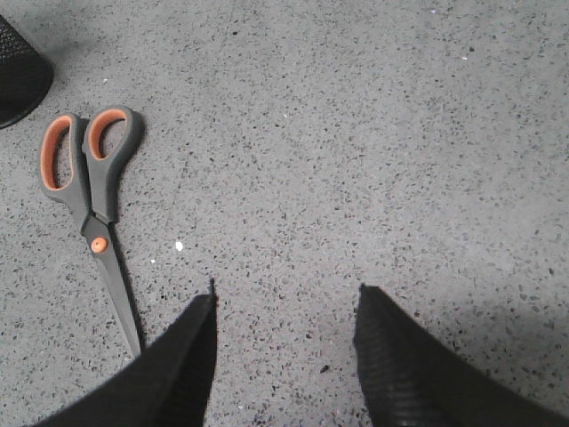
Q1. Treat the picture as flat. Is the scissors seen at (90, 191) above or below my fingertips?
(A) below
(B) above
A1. B

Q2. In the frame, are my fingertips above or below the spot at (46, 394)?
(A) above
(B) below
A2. A

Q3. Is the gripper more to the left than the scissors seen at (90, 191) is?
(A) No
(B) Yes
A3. A

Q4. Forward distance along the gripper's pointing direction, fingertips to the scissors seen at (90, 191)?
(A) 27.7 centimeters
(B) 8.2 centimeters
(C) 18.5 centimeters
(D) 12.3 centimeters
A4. C

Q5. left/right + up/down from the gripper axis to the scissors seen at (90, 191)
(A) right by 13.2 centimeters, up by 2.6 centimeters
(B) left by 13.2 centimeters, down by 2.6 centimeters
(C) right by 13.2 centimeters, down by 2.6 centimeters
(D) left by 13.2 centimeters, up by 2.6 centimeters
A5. B

